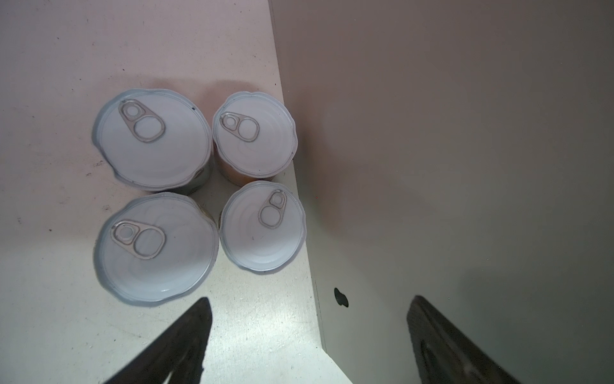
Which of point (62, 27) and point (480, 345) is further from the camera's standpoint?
point (62, 27)

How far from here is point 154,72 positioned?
22.0 cm

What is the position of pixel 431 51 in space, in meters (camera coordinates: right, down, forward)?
(0.056, -0.058, 0.098)

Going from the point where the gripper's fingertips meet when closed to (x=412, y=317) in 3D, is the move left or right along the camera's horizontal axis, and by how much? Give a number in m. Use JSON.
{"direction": "right", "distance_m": 0.045}

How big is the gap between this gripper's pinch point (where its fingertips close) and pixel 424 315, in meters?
0.047

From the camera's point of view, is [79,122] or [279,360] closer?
[79,122]

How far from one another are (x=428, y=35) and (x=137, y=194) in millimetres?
250

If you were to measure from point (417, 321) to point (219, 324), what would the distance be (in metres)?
0.199

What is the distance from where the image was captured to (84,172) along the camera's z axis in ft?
0.620

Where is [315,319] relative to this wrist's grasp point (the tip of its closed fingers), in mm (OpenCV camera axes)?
(8, 92, 158)

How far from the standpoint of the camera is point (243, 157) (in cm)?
18.5

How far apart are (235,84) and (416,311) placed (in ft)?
0.867

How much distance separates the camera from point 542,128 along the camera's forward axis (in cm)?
6.9

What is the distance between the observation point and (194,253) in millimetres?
161

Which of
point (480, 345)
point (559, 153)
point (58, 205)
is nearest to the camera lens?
point (559, 153)

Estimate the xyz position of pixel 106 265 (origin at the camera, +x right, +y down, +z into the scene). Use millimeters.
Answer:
(-134, 47, 141)

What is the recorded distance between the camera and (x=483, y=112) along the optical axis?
82mm

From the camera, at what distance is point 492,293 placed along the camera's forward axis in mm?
87

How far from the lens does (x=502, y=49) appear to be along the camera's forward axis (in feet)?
0.248

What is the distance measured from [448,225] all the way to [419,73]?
0.228ft

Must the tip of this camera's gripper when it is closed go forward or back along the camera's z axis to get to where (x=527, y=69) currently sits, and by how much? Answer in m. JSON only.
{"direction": "back", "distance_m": 0.024}

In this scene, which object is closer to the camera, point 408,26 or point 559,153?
point 559,153

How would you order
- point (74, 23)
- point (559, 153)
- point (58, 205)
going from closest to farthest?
point (559, 153) → point (58, 205) → point (74, 23)

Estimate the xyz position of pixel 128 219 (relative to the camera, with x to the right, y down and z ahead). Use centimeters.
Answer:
(-12.5, 2.0, 14.9)

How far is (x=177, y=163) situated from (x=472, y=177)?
0.609ft

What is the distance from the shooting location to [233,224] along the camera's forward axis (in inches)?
6.87

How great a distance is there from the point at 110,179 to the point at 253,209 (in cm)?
13.7
